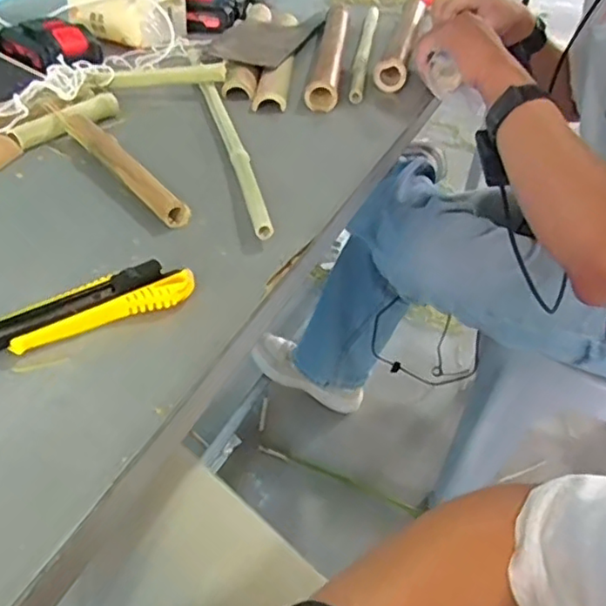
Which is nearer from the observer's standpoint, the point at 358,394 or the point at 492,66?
the point at 492,66

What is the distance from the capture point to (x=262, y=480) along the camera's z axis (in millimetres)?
1265

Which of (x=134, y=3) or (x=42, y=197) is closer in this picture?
(x=42, y=197)

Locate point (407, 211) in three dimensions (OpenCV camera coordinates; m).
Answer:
(0.134, -0.118, 0.790)

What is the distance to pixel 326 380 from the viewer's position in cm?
128.2

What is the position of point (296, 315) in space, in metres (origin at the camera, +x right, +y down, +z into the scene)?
(-0.019, 0.037, 1.799)

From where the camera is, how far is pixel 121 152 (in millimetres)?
507

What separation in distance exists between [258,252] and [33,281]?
6.03 inches

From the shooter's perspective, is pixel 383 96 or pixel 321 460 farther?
pixel 321 460

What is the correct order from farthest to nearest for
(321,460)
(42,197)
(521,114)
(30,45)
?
(321,460), (30,45), (521,114), (42,197)

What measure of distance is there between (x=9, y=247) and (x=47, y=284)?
5.5 centimetres

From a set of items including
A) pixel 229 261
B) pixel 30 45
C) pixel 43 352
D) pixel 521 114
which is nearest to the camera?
pixel 43 352

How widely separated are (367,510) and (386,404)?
271mm

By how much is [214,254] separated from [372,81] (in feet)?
1.260

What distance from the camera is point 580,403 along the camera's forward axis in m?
0.974

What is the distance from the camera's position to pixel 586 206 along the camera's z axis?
1.677ft

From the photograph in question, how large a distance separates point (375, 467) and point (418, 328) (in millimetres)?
386

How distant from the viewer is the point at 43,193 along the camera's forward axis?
0.499 metres

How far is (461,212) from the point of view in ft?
2.575

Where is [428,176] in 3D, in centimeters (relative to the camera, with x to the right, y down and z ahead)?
(21.0, -21.1, 102.1)

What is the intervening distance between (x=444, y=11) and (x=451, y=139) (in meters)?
1.674

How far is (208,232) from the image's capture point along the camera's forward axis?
18.42 inches

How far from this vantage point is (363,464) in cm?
134.0
